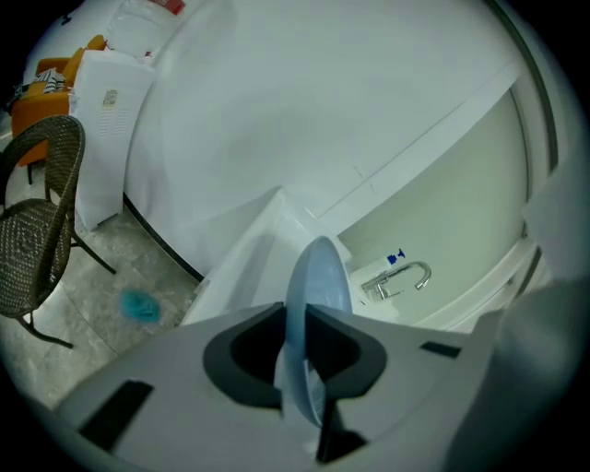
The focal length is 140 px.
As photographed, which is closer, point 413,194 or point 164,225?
point 413,194

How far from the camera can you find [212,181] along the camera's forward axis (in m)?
0.44

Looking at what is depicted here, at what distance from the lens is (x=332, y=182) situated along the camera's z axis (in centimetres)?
39.8

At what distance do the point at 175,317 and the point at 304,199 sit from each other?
0.92 m

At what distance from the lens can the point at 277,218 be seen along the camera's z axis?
330 mm

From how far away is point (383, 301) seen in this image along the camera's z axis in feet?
1.75

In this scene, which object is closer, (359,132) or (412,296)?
(359,132)

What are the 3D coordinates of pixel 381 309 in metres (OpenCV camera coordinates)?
(0.439, 0.369, 0.590)

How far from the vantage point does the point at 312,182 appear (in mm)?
405

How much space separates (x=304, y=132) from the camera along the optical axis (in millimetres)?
338

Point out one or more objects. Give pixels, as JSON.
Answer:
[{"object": "plate", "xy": [319, 276]}]

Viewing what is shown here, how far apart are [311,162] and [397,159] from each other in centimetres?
26.8

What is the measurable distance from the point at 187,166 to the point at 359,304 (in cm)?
84.5

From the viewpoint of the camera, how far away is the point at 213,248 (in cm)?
59.9

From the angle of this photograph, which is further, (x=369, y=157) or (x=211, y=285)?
(x=369, y=157)

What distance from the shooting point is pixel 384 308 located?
62.5cm

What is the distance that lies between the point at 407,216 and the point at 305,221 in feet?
1.66

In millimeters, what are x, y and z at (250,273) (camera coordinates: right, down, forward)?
(-56, 47, 170)
